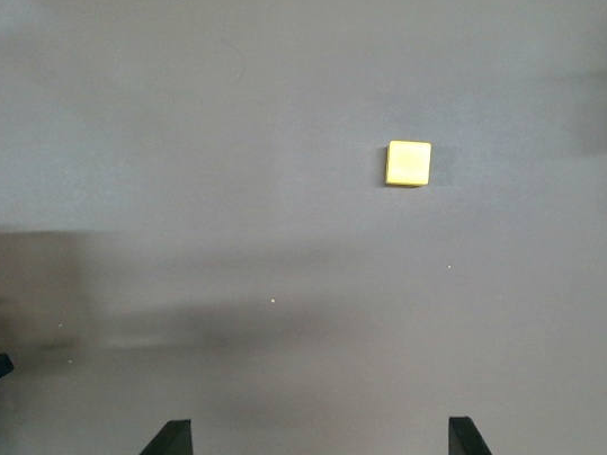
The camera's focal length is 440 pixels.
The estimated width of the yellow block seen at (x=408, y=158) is 5 cm.
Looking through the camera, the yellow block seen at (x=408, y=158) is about 53 cm away.
